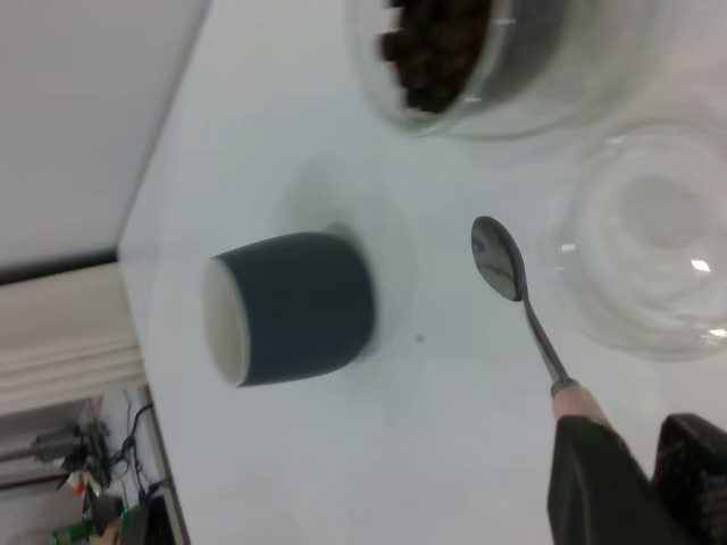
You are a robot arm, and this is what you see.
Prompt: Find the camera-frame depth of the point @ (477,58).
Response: About 23.3cm.

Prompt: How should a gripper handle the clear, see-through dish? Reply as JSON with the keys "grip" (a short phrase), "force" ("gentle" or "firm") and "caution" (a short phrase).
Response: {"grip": "hold it by the rim or sides", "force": "gentle", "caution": "it may be fragile or slippery"}

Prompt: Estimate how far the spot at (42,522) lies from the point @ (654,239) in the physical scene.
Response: About 290.3cm.

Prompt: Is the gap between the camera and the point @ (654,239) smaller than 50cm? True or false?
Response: True.

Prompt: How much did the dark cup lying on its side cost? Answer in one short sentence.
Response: The photo doesn't show what the cup cost, so I can't tell.

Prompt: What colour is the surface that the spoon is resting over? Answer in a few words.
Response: White

